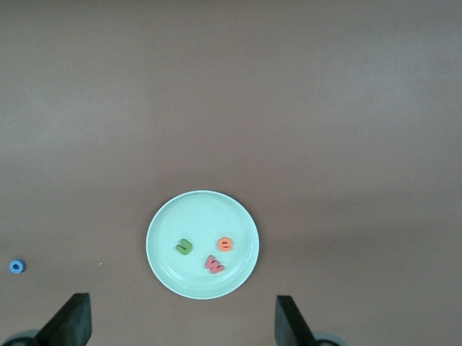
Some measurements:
- distance from camera to the blue plate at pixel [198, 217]: 22.0 inches.
